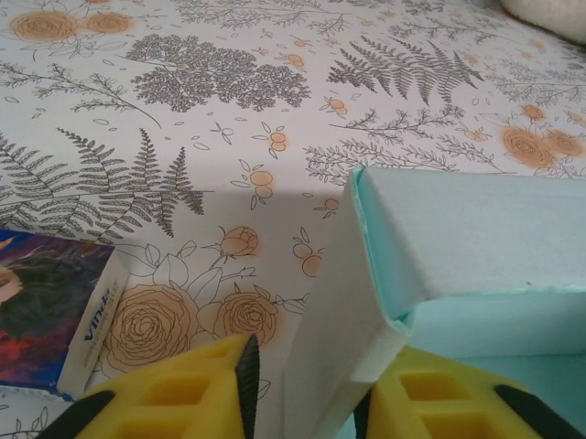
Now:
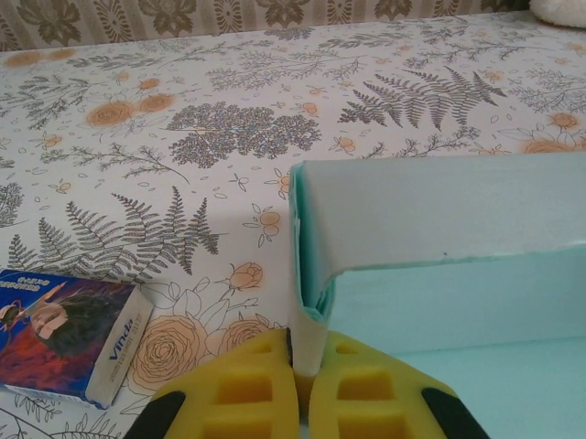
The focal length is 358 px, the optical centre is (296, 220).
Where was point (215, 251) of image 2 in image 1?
[200, 211]
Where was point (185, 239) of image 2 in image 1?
[161, 193]
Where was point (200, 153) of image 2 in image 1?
[172, 93]
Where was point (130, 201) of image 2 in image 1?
[84, 141]
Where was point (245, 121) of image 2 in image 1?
[224, 63]
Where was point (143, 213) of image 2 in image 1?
[103, 157]
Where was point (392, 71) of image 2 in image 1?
[377, 36]
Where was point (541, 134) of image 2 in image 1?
[516, 123]
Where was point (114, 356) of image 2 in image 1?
[90, 335]
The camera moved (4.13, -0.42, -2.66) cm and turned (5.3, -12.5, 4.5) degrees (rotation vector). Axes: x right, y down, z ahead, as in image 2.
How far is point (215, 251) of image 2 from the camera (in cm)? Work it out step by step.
Same point in image 1: (200, 211)
Lens distortion: small
With the camera's turn undone = (200, 211) rotated by (-5.3, 12.5, -4.5) degrees = (281, 248)
Disparity in x = 281 - 215 = 66 px
Pixels from centre = 281 - 296 = -15 px
Depth = (focal length * move right - pixels from centre * move ahead) / disparity = (358 * 4.13 - (-15) * (-2.66)) / 66 = (1478.54 - 39.9) / 66 = 1438.64 / 66 = 21.8 cm
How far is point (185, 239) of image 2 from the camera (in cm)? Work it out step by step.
Same point in image 1: (161, 193)
Lens distortion: small
With the camera's turn undone = (161, 193) rotated by (-5.3, 12.5, -4.5) degrees = (244, 234)
Disparity in x = 244 - 185 = 59 px
Pixels from centre = 244 - 296 = -52 px
Depth = (focal length * move right - pixels from centre * move ahead) / disparity = (358 * 4.13 - (-52) * (-2.66)) / 59 = (1478.54 - 138.32) / 59 = 1340.22 / 59 = 22.7 cm
